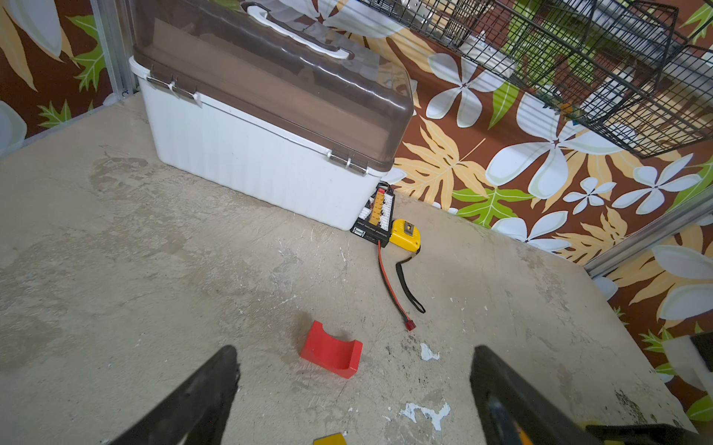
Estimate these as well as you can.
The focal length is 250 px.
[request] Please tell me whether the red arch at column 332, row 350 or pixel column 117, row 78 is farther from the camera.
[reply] Pixel column 117, row 78.
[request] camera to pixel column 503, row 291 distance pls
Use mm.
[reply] 485 millimetres.
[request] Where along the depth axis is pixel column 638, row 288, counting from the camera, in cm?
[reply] 63 centimetres.
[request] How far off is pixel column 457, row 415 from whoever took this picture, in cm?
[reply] 30 centimetres.
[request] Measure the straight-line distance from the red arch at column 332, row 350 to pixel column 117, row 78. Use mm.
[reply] 597 millimetres.
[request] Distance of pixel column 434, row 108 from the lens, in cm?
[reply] 49 centimetres.
